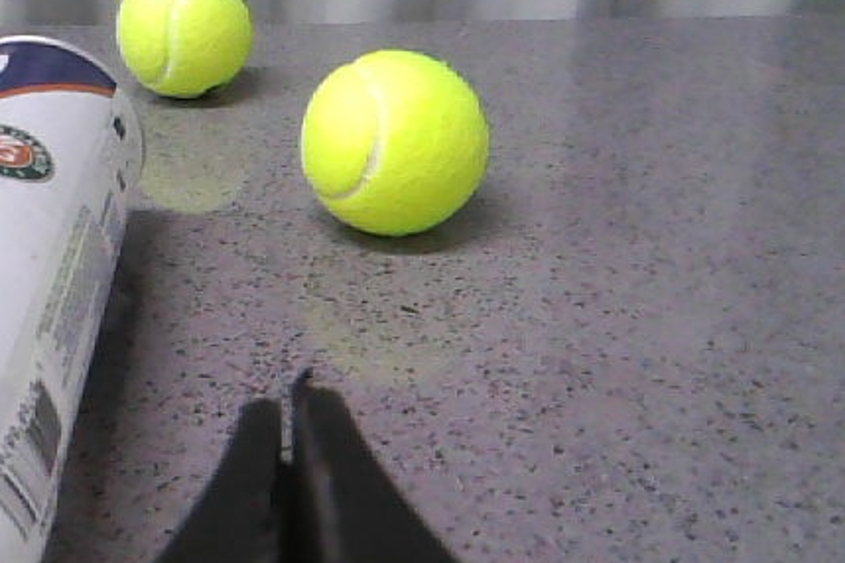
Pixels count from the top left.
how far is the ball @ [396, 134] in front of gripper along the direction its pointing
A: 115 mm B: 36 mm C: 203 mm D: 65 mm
C

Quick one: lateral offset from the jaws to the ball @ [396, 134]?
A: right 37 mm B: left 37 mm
A

